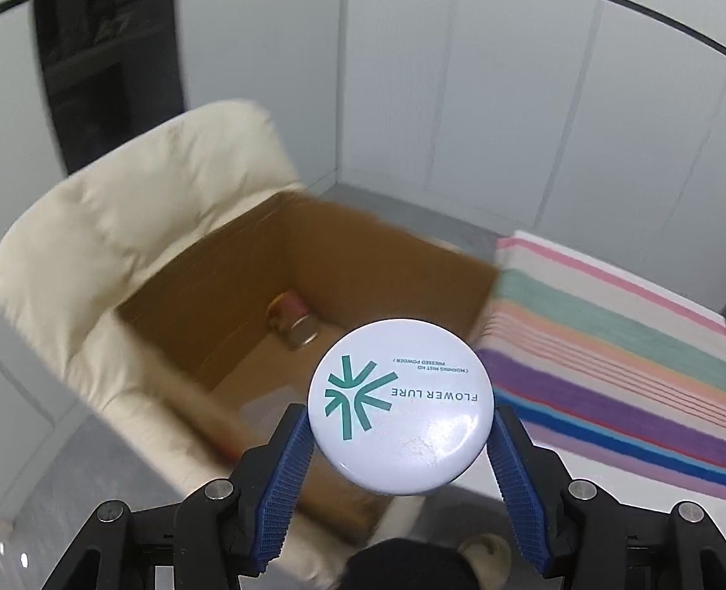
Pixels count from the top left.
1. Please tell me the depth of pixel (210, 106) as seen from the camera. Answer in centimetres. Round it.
~54 cm.
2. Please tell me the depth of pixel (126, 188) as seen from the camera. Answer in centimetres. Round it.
~45 cm.
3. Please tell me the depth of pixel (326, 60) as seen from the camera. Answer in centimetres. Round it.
~129 cm.
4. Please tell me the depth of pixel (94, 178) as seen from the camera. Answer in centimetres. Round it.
~42 cm.
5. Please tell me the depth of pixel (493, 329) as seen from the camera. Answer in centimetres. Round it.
~55 cm.
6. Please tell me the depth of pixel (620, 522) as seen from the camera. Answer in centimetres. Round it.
~5 cm.
